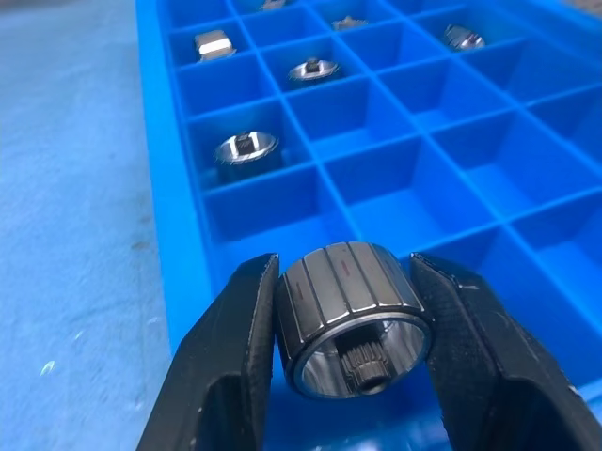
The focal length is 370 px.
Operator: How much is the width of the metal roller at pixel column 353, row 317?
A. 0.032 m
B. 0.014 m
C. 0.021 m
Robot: A
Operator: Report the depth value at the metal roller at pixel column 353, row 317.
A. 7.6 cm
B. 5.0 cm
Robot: A
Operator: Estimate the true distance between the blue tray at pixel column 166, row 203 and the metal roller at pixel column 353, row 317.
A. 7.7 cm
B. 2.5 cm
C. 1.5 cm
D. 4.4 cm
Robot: A
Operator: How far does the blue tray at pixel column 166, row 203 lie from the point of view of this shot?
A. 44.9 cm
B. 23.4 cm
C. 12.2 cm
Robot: C
